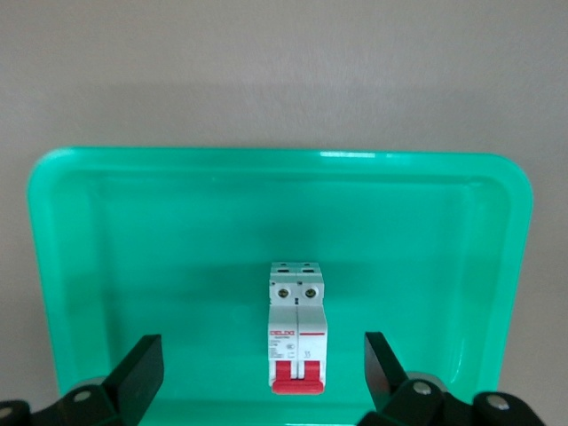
**Question:** Guess how far the point at (388, 312) is from the lens. [centimetres] Round it.
**Answer:** 28

**Question:** Give a pixel on the breaker, and its distance along the optical axis in centimetres.
**Answer:** (298, 325), 21 cm

**Question:** What distance separates the point at (16, 58) from the camera (centimetres)? Round it.
**Answer:** 23

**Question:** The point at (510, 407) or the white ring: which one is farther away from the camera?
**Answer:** No white ring visible

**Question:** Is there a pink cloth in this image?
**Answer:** No

